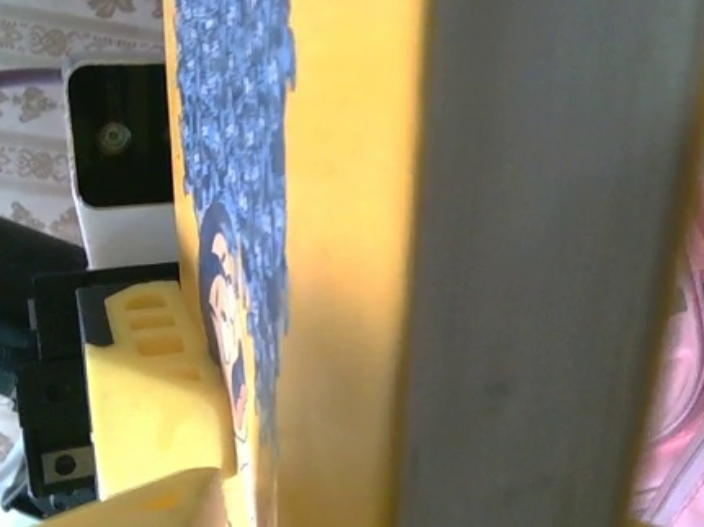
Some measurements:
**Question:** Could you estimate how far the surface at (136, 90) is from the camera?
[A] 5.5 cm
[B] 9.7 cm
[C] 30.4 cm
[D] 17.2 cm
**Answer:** D

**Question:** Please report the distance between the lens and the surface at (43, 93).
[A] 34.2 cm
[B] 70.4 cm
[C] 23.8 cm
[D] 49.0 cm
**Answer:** B

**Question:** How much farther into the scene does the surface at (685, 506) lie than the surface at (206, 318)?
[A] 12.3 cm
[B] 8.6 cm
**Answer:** A

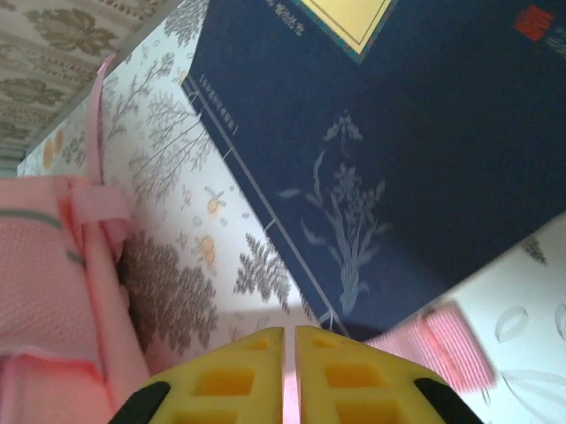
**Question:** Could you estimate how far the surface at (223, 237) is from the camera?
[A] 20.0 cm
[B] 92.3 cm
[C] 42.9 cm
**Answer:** A

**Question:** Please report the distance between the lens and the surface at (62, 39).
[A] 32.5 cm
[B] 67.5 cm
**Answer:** A

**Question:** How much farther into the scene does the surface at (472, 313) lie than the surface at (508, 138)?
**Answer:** 2.8 cm

